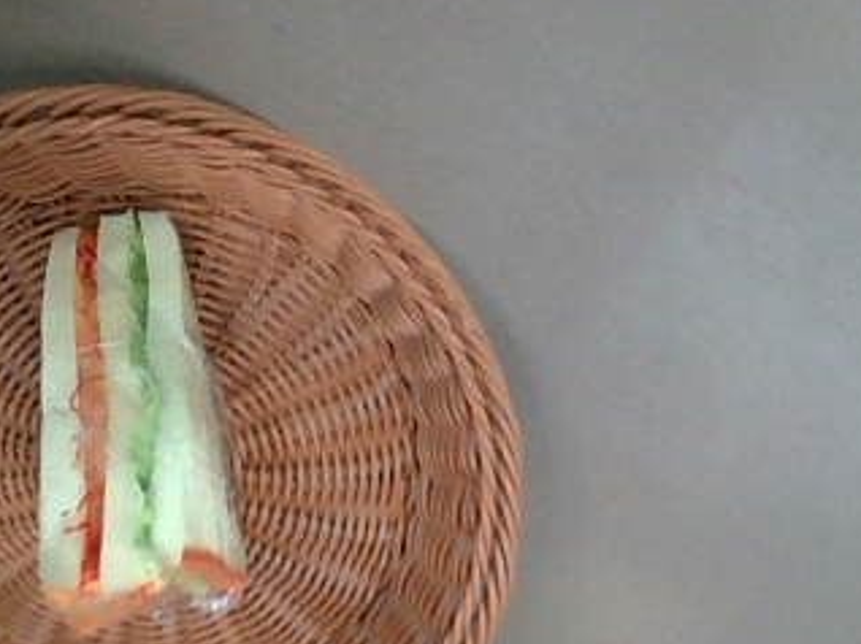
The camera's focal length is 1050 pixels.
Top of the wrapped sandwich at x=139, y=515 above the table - 131 millimetres
